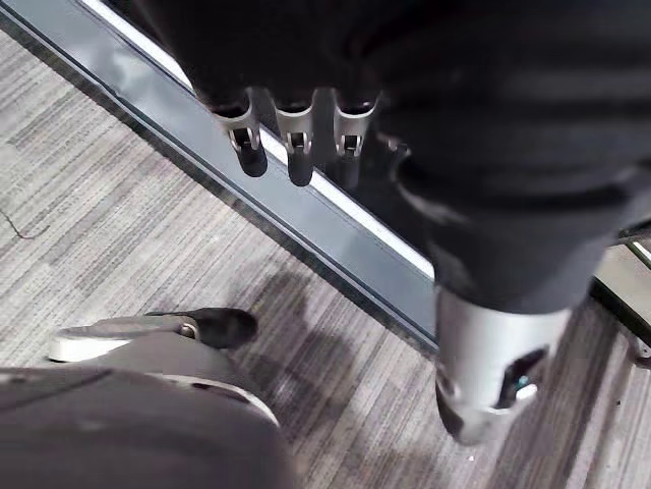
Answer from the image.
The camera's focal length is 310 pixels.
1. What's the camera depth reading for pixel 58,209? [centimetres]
51
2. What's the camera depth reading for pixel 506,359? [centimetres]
9
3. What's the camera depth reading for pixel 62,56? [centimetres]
44
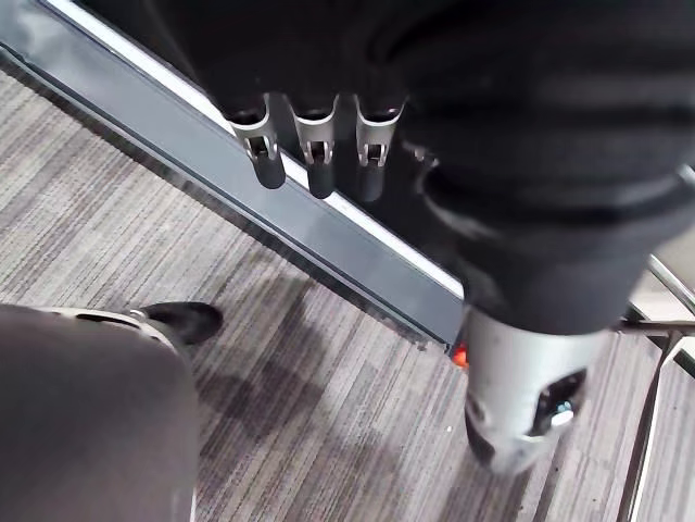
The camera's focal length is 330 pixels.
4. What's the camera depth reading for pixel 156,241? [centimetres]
53
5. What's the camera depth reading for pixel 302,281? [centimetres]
58
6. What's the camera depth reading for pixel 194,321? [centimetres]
50
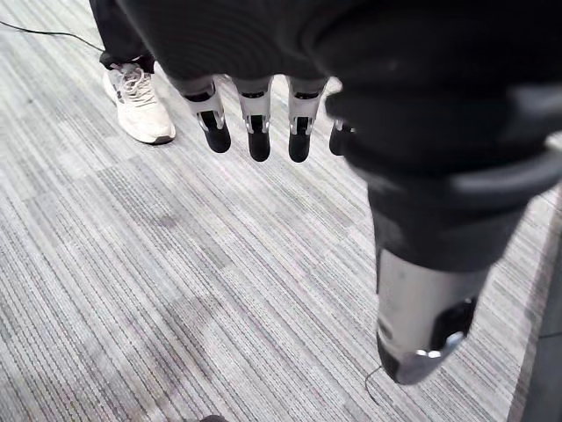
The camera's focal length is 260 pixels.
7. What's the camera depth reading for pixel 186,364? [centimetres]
43
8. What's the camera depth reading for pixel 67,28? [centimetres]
84
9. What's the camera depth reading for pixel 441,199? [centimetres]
6
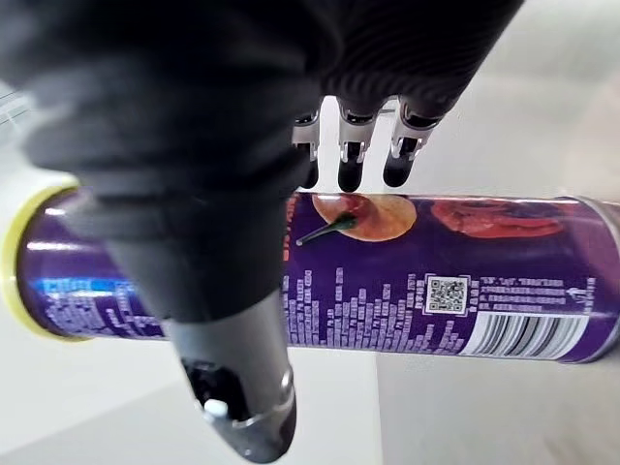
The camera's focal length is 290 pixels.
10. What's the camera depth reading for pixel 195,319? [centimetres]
6
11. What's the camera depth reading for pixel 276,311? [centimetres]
7
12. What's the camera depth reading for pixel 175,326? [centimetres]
6
